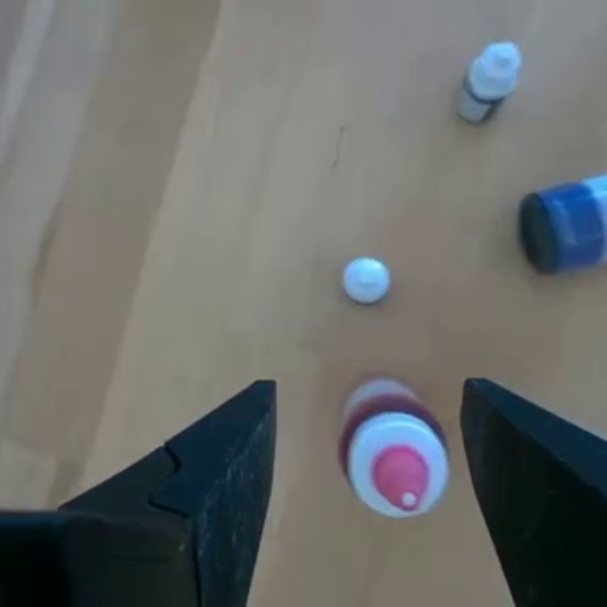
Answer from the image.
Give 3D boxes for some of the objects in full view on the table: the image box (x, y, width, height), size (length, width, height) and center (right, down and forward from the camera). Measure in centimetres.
- small white dropper bottle: [457, 42, 64, 81], [1.8, 1.7, 4.0], [7.5, -9.0, 22.8] cm
- small white cap: [342, 258, 49, 46], [1.8, 1.8, 3.6], [2.6, -0.9, 23.1] cm

